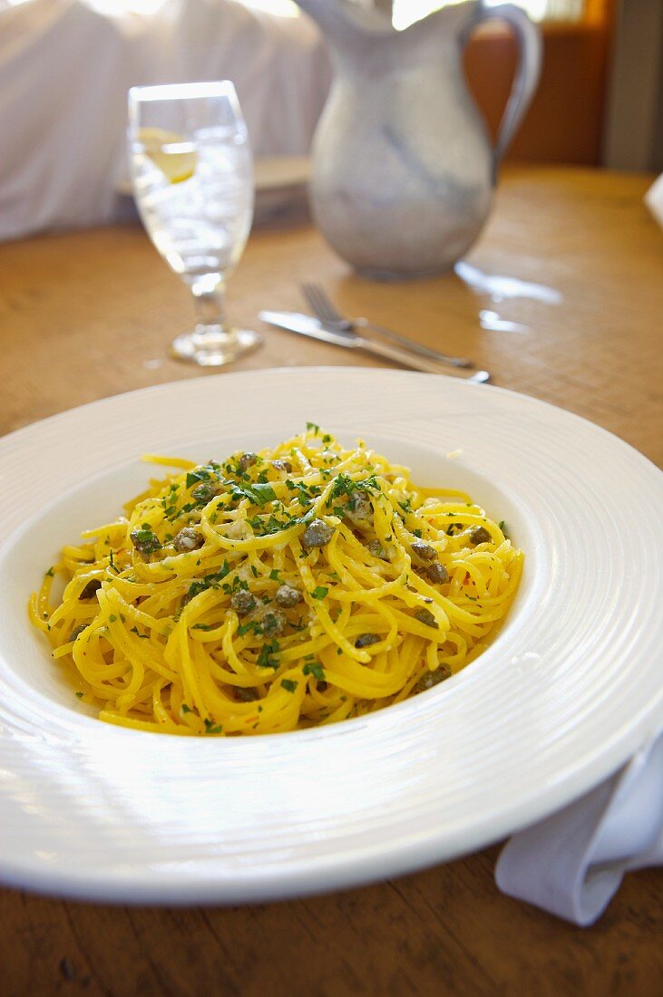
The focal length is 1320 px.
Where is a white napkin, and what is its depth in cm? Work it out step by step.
Pixel: (589, 844)
Endpoints: (521, 899), (661, 779)
Size in the image = √((661 - 521)² + (899 - 779)²) = 184 px
Physical size ≈ 6.2 cm
Depth = focal length · physical size / size in the image = 1320 · 6.2 / 184 = 44.5 cm
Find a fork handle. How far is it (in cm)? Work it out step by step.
Pixel: (414, 345)
Endpoints: (355, 321), (472, 366)
Size in the image = √((472 - 355)² + (366 - 321)²) = 125 px
Physical size ≈ 6.9 cm
Depth = focal length · physical size / size in the image = 1320 · 6.9 / 125 = 72.9 cm
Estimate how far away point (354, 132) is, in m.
0.818
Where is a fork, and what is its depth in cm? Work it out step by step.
Pixel: (363, 323)
Endpoints: (301, 289), (472, 365)
Size in the image = √((472 - 301)² + (365 - 289)²) = 187 px
Physical size ≈ 11.1 cm
Depth = focal length · physical size / size in the image = 1320 · 11.1 / 187 = 78.4 cm
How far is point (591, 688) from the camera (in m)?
0.452
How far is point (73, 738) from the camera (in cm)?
45.5
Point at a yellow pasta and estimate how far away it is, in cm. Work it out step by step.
Pixel: (277, 591)
Endpoints: (34, 624), (521, 556)
Size in the image = √((521 - 34)² + (624 - 556)²) = 492 px
Physical size ≈ 19.4 cm
Depth = focal length · physical size / size in the image = 1320 · 19.4 / 492 = 52.0 cm
